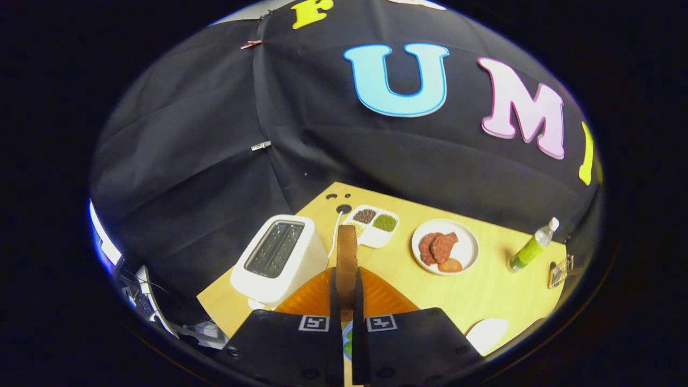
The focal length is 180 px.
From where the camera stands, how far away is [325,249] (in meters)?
0.49

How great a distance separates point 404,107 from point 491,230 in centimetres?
56.3

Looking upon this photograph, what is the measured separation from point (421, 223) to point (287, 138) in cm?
76.2

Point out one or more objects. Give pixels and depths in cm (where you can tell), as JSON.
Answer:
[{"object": "white compartment tray", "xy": [373, 226], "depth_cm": 53.7}, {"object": "white toaster", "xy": [279, 258], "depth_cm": 28.0}, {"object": "orange ribbed plate", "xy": [387, 295], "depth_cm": 9.4}, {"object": "wooden tabletop", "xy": [484, 290]}, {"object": "white plate", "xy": [467, 250], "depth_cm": 41.3}]

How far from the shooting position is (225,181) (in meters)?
0.66

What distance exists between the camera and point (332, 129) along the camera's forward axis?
0.67 m

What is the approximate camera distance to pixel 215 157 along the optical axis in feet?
1.92

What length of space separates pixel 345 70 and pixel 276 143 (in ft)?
1.82

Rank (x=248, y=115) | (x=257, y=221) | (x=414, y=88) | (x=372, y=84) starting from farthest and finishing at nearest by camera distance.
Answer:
(x=257, y=221) > (x=248, y=115) > (x=372, y=84) > (x=414, y=88)

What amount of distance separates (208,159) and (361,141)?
0.66m

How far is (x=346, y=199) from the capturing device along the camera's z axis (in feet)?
2.31

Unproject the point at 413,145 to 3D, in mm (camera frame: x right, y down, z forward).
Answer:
(215, -213, 538)

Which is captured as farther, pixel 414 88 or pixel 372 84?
pixel 372 84

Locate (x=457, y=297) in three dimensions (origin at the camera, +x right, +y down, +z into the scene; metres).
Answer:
(0.262, 0.269, 0.303)

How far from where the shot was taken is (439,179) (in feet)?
1.84

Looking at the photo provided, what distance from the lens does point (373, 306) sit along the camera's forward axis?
0.271 ft

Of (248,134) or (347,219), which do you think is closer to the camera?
(347,219)

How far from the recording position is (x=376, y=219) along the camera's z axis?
0.56 meters
